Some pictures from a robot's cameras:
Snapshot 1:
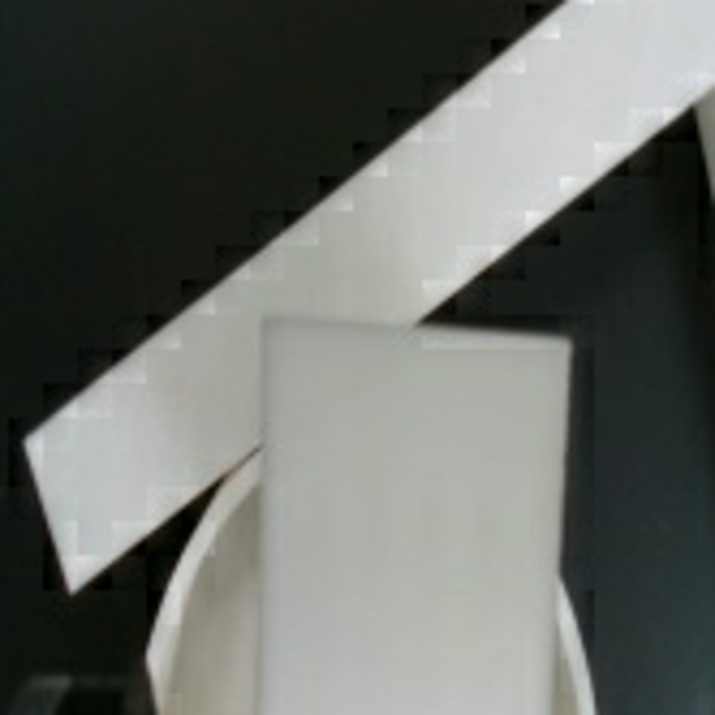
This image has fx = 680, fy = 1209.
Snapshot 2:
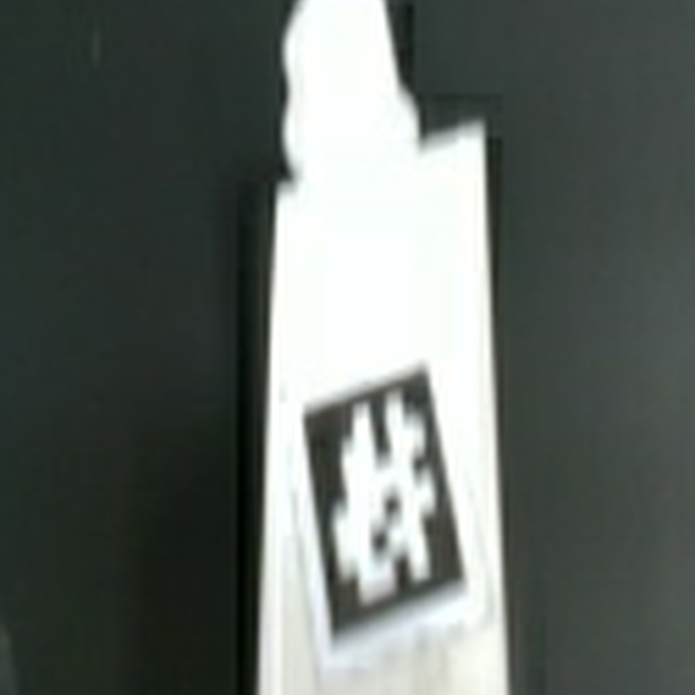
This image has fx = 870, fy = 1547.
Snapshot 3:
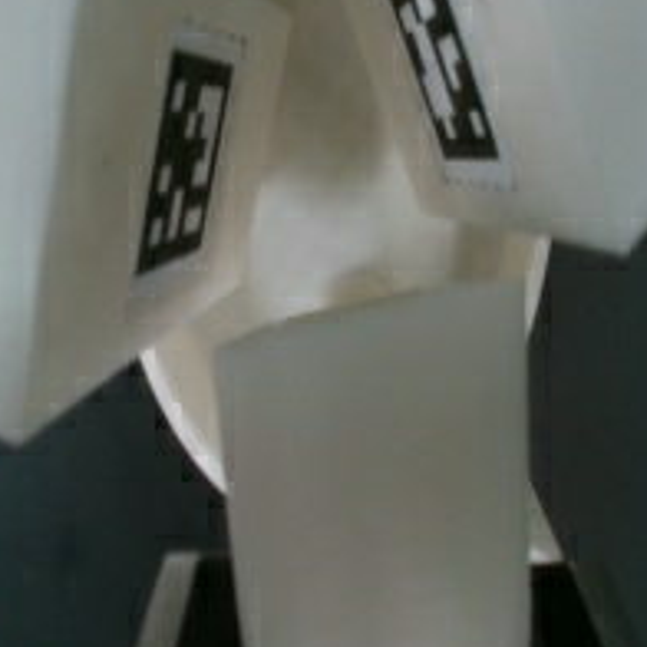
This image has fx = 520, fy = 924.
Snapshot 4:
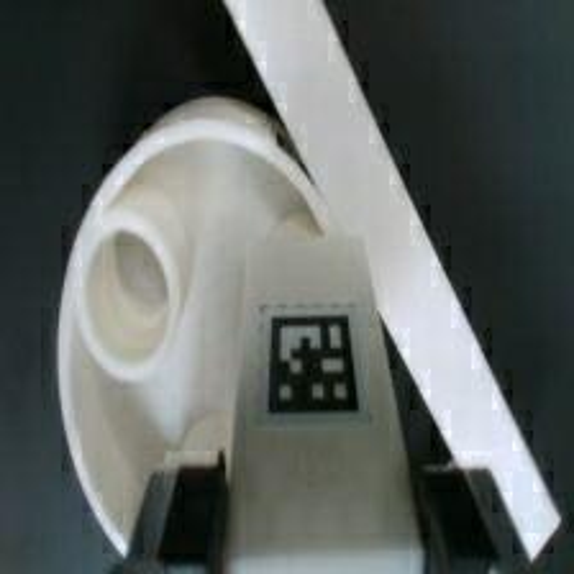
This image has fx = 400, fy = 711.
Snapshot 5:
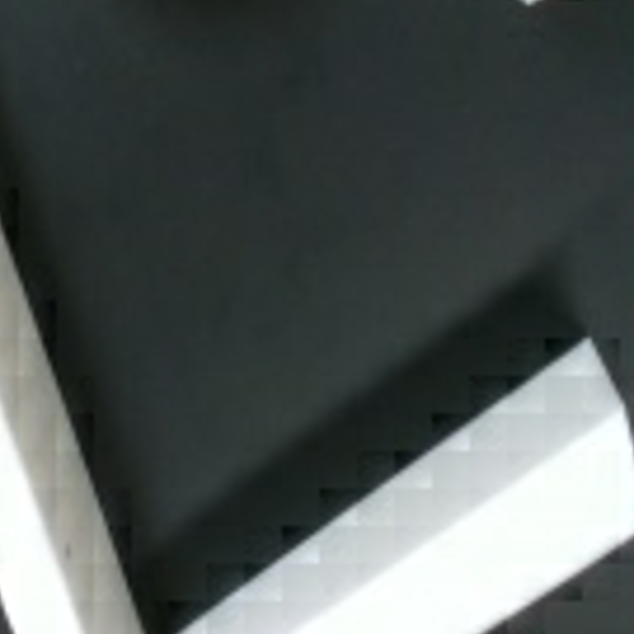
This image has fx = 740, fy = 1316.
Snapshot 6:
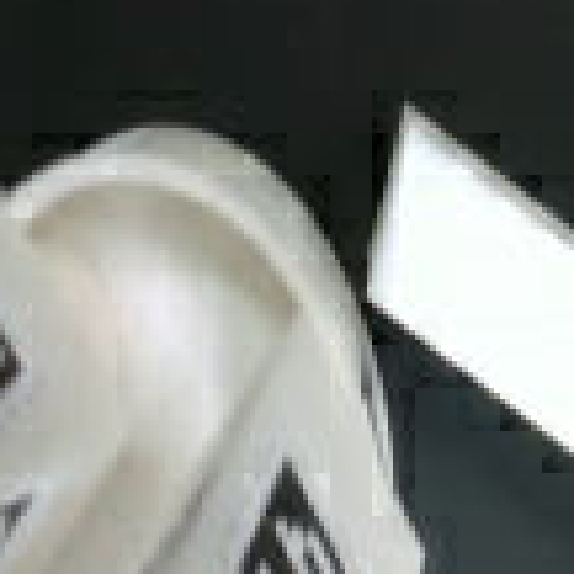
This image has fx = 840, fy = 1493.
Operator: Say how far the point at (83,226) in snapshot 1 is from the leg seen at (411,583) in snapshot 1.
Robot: 122 mm.
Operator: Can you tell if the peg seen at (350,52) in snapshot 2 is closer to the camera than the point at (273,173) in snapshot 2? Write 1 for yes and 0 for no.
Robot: 1
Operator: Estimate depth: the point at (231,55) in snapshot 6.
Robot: 185 mm.
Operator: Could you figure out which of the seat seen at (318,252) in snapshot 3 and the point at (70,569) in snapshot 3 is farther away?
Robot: The point at (70,569) in snapshot 3.
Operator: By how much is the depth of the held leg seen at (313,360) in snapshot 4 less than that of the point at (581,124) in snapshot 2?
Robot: 103 mm.
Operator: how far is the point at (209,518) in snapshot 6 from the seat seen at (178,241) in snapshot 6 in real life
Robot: 67 mm.
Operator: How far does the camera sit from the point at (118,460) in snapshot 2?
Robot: 163 mm.
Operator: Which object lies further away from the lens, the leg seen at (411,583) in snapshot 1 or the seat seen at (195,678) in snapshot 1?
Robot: The seat.
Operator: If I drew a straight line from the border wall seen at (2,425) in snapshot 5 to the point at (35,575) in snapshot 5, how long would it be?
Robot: 28 mm.
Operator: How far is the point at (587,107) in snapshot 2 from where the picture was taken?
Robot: 190 mm.
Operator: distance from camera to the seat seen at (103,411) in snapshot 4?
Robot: 156 mm.
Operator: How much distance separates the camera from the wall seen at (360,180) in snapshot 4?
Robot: 127 mm.
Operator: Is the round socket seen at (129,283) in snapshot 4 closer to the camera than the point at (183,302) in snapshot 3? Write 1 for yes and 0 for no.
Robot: 0
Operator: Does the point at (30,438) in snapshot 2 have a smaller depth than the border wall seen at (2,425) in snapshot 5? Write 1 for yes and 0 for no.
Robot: 1
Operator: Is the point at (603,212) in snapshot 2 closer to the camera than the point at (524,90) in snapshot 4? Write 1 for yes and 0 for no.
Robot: 0
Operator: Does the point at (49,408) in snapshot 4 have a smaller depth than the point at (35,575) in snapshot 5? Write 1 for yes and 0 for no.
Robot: 1
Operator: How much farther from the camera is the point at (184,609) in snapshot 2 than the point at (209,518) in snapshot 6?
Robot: 38 mm.
